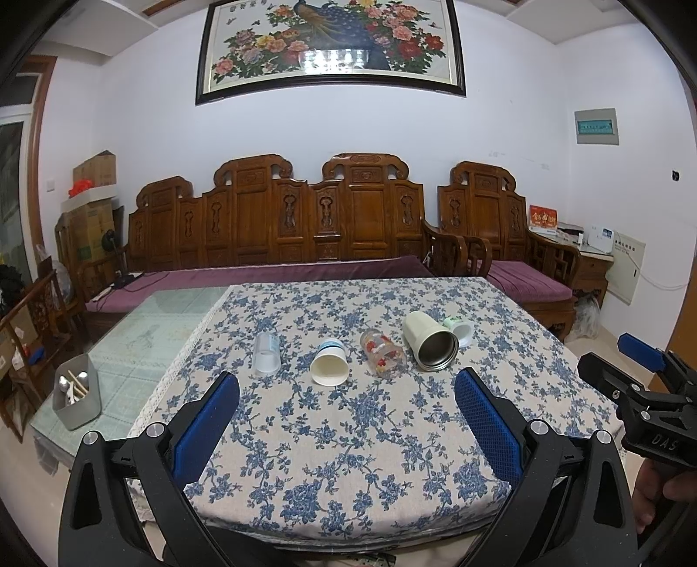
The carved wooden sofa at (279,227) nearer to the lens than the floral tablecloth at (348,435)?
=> nope
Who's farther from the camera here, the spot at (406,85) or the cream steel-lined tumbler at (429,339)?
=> spot at (406,85)
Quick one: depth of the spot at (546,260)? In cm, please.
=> 137
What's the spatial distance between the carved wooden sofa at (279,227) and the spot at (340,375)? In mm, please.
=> 1281
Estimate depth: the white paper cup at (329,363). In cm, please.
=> 47
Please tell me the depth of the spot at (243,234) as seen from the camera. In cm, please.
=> 155
